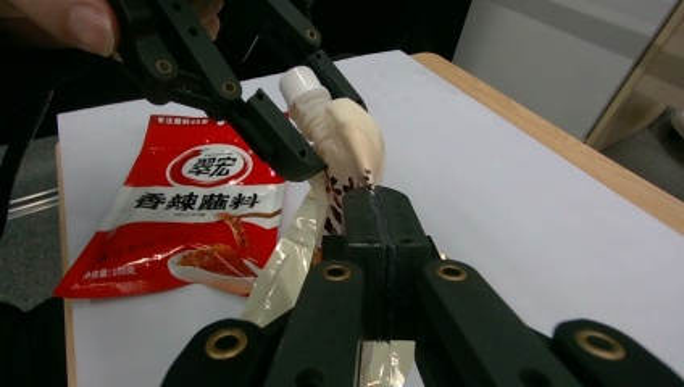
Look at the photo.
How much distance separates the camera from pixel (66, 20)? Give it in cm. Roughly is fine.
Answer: 12 cm
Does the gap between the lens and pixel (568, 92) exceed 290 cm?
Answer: nope
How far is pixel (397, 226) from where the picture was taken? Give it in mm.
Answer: 86 mm
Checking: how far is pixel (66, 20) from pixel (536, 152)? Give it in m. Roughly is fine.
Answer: 0.44 m
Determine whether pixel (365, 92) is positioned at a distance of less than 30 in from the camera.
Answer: yep
